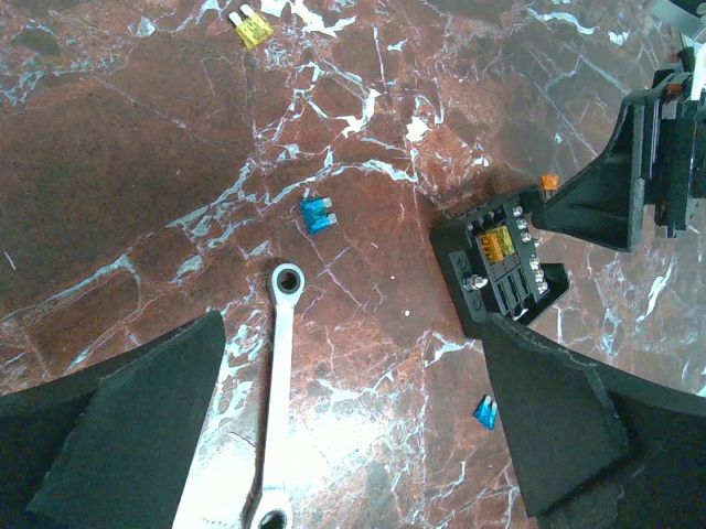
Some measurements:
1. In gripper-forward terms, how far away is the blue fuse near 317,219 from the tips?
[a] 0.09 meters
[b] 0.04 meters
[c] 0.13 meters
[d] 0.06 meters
a
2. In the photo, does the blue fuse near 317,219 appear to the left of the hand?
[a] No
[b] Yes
b
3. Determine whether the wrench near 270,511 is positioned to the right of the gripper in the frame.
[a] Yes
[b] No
b
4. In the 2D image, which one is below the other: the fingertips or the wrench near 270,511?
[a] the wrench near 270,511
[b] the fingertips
a
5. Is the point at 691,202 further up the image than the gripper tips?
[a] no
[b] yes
b
